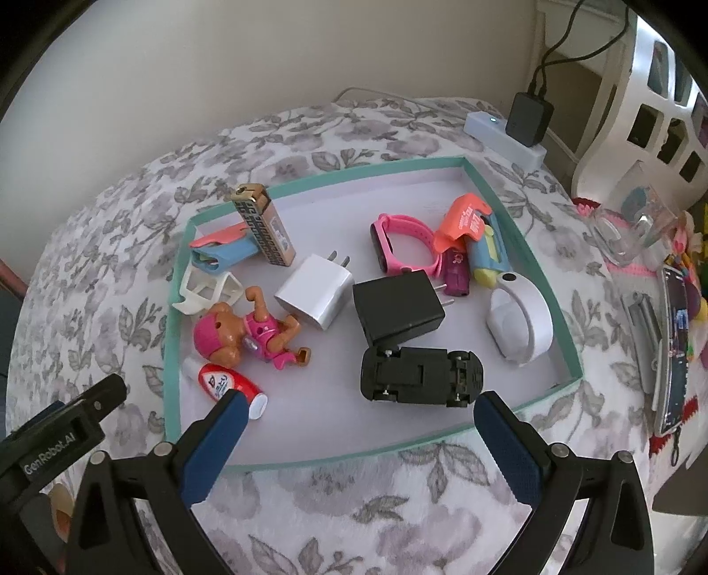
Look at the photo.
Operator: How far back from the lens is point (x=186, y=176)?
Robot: The camera is 31.7 cm from point (x=186, y=176).
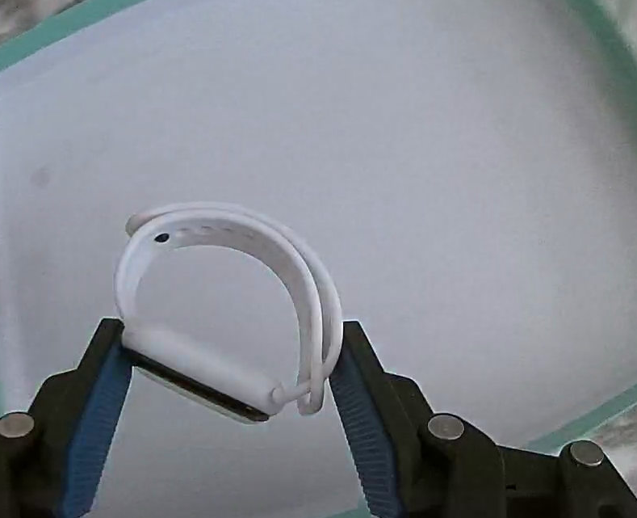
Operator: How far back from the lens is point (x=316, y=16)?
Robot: The camera is 20.3 cm from point (x=316, y=16).
